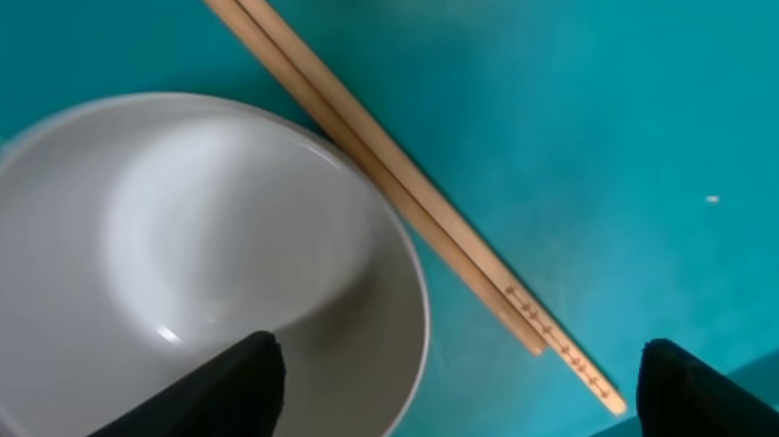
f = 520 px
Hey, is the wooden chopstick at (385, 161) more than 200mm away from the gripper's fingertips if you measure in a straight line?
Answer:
Nope
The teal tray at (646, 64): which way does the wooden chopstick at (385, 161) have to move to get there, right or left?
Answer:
Right
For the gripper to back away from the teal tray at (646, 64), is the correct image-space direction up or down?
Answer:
Down
